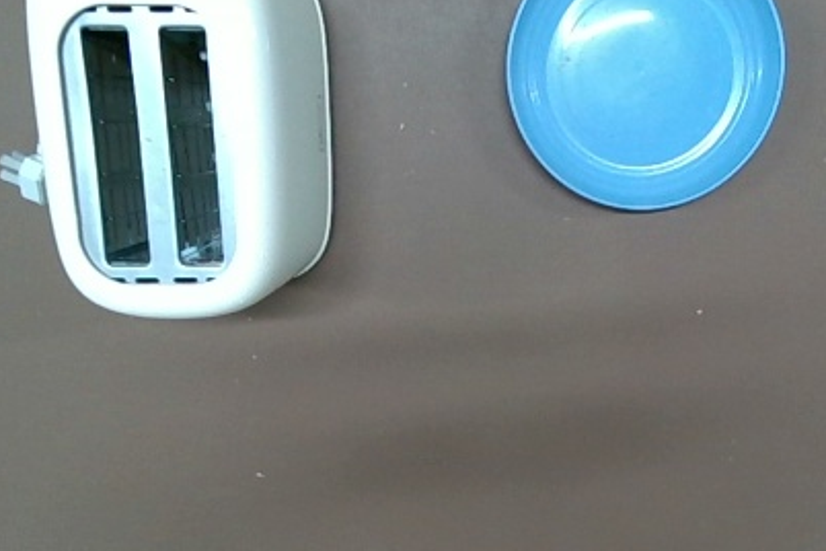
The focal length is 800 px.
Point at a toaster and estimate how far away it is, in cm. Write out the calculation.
Position in the image: (179, 169)
Edges: (33, 85), (327, 85)
Size in pixels = 327 − 33 = 294 px
Physical size ≈ 18.3 cm
Distance from the camera = focal length × physical size / size in pixels = 800 × 18.3 / 294 = 49.8 cm
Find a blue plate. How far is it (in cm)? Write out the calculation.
Position in the image: (646, 58)
Edges: (508, 64), (783, 64)
Size in pixels = 783 − 508 = 275 px
Physical size ≈ 19.7 cm
Distance from the camera = focal length × physical size / size in pixels = 800 × 19.7 / 275 = 57.3 cm
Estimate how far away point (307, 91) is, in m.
0.515
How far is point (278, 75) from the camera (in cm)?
44.9
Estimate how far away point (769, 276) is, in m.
0.628
